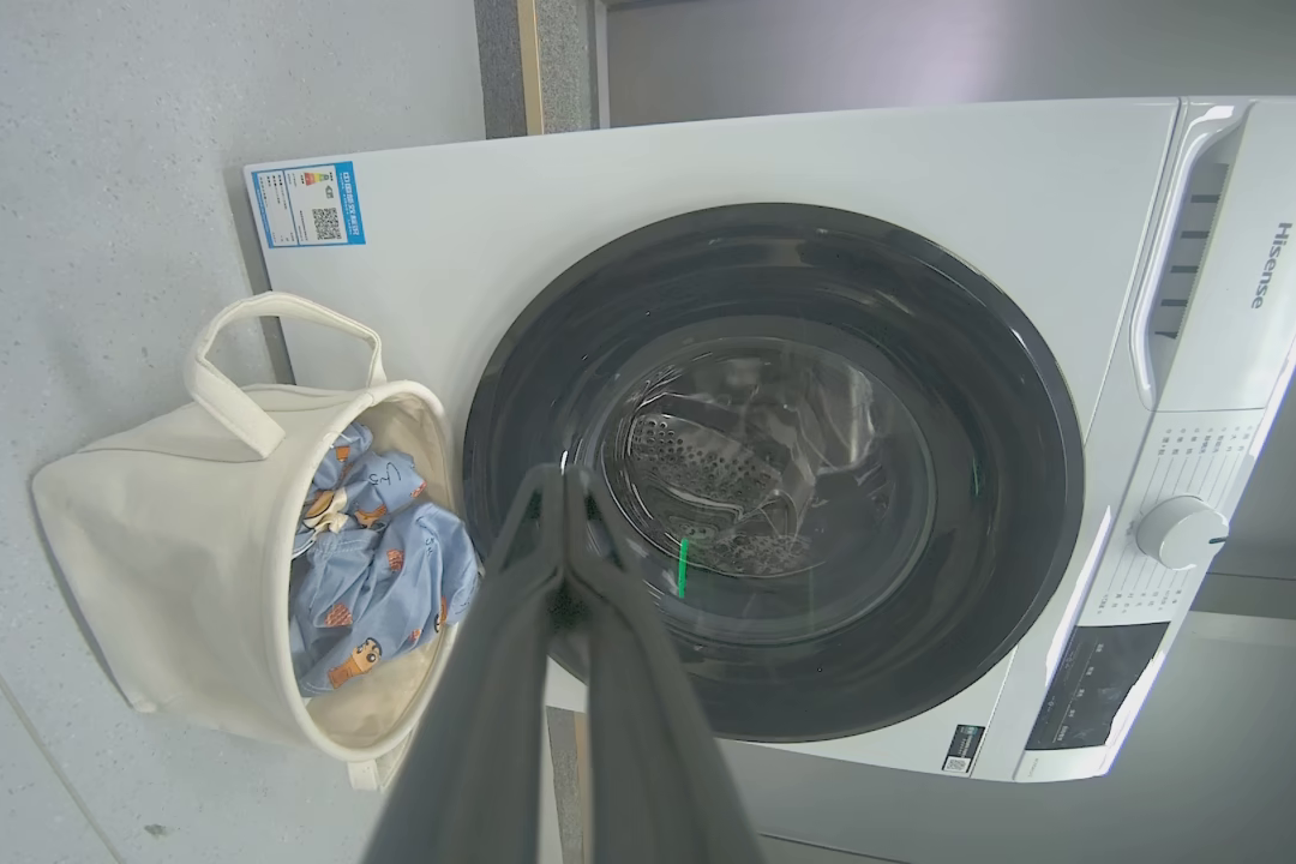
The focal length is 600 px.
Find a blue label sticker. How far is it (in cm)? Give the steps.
Position in the image: (309, 196)
Edge pixels: (303, 165), (312, 245)
Size in pixels = √((312 - 303)² + (245 - 165)²) = 81 px
Actual size ≈ 6.4 cm
Depth = focal length × actual size / size in pixels = 600 × 6.4 / 81 = 47.4 cm
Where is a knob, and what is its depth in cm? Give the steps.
Position in the image: (1183, 529)
Edge pixels: (1160, 562), (1203, 502)
Size in pixels = √((1203 - 1160)² + (562 - 502)²) = 74 px
Actual size ≈ 5.5 cm
Depth = focal length × actual size / size in pixels = 600 × 5.5 / 74 = 44.6 cm
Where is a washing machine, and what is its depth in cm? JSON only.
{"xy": [900, 337], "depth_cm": 42.2}
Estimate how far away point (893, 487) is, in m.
0.49
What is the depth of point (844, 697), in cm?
52.9
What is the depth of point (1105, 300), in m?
0.39
